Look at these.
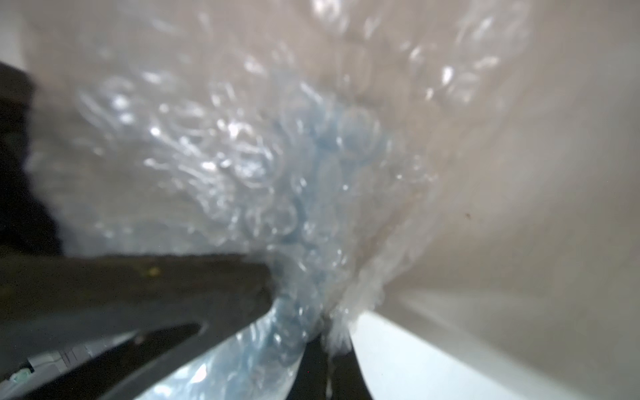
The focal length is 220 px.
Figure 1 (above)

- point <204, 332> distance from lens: 69 millimeters
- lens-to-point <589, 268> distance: 60 millimeters
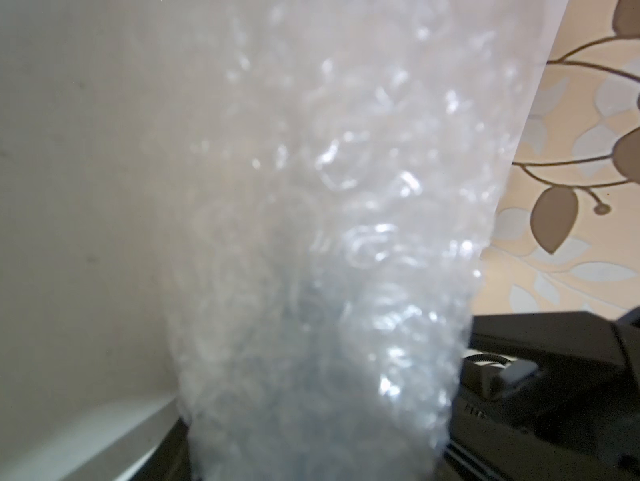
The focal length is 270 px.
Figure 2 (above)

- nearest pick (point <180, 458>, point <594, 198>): point <180, 458>
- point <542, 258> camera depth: 509 millimeters
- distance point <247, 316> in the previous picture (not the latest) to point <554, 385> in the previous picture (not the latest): 104 millimeters
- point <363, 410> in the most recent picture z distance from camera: 67 millimeters
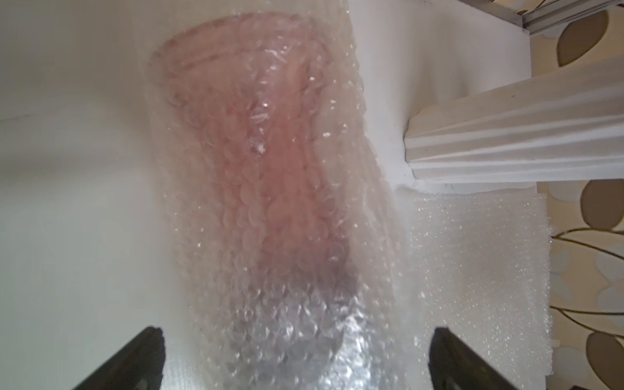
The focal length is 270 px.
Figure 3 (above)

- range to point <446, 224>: 347 millimeters
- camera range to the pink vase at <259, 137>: 105 millimeters
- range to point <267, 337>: 116 millimeters
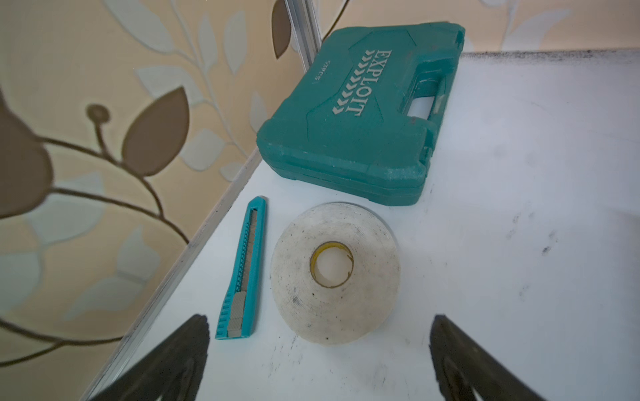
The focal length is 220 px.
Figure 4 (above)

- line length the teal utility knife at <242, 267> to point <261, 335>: 62 millimeters
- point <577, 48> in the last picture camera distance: 296 millimeters
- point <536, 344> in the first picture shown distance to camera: 71 millimeters
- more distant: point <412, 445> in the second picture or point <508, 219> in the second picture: point <508, 219> in the second picture
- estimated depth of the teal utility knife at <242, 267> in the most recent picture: 228 millimeters
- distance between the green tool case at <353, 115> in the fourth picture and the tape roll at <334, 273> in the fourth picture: 154 millimeters
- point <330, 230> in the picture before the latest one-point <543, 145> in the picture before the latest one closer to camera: point <330, 230> in the picture before the latest one
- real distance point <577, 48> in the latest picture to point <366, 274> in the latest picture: 403 millimeters
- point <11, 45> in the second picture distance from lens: 34 millimeters
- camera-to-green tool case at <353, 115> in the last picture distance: 240 millimeters
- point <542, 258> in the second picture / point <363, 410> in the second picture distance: 582 millimeters
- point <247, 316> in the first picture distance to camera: 86 millimeters
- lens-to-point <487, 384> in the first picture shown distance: 83 millimeters
